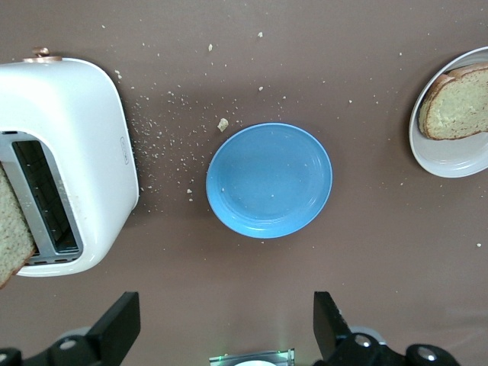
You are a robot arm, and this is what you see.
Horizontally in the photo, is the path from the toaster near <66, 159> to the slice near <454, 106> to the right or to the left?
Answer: right
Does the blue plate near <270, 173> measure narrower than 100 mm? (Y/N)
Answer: N
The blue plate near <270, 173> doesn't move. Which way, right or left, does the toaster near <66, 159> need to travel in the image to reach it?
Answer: right
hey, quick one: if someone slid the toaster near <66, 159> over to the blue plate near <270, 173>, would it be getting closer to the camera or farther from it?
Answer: farther
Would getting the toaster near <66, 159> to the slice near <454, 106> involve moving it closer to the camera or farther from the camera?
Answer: farther
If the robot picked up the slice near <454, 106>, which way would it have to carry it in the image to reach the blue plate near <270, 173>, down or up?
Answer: down
